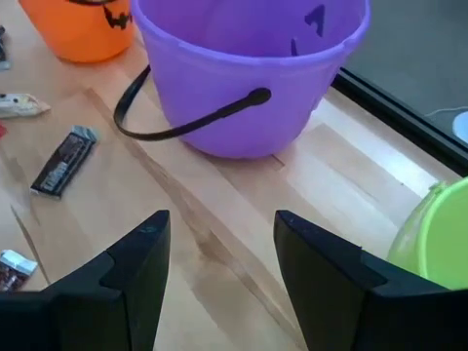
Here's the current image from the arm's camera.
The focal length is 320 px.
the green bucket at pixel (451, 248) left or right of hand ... right
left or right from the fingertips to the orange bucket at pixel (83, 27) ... left
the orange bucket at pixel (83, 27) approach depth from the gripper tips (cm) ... 29
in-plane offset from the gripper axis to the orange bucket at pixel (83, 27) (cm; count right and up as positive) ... [-14, 8]
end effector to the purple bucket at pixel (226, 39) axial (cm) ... 28
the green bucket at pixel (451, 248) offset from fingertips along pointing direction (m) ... 0.08
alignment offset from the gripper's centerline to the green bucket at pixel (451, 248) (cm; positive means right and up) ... [16, -7]
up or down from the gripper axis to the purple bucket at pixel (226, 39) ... up
